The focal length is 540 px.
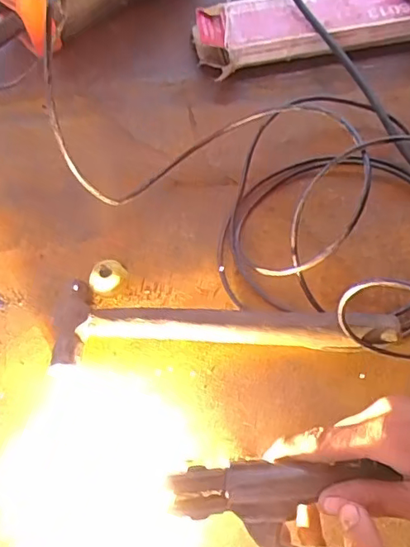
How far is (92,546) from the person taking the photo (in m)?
0.40

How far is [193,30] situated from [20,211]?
0.29 m

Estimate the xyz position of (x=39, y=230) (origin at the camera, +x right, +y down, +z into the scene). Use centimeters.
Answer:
(-16.4, -4.3, 53.2)

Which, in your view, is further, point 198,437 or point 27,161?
point 27,161

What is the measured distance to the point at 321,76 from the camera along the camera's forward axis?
0.60m

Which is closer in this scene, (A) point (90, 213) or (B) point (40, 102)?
(A) point (90, 213)

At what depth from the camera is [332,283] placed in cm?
49.3

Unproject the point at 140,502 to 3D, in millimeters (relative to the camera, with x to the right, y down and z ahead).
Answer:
(-49, 176, 410)

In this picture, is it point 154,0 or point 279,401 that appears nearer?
point 279,401

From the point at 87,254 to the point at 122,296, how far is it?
0.199 ft

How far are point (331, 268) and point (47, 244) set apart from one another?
271mm

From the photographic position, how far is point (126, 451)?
16.98 inches

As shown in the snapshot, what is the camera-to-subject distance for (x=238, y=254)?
50.9cm

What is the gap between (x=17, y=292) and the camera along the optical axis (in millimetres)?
502

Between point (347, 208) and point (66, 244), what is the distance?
276 millimetres

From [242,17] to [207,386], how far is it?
0.42 m

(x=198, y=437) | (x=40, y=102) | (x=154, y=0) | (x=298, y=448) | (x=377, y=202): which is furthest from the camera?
(x=154, y=0)

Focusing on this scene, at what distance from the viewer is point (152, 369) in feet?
1.49

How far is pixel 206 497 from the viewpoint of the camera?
1.072 feet

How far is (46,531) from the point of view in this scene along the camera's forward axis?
40.2 cm

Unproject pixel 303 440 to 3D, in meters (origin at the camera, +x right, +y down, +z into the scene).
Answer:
(0.062, 0.106, 0.340)

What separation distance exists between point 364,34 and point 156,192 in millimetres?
294

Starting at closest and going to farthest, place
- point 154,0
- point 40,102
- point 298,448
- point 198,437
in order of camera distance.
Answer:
point 298,448, point 198,437, point 40,102, point 154,0
